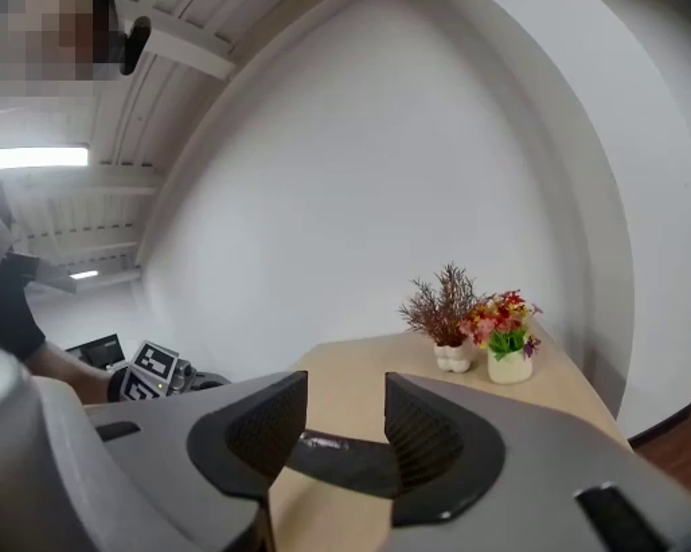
What's the distance from my viewpoint to point (x=205, y=265)? Write numbers in words.
one hundred fifty centimetres
Measure how far point (x=207, y=108) and point (x=461, y=370) are from each other. Write numbers in words.
two hundred two centimetres
I want to know how far point (x=387, y=163) is from the camera. Write numbers in words.
seventy-nine centimetres
Tell me the distance between the camera and point (x=506, y=251). Write numbers in words.
sixty-seven centimetres
Tell me the distance from the viewpoint to point (x=461, y=370). Write numbers in words.
forty-six centimetres
How much farther from the viewer is point (x=203, y=177) than point (x=373, y=168)? Write numbers in words.
fifty centimetres
How far back from the lens is point (x=207, y=108)? Write numbers in words.
one hundred one centimetres
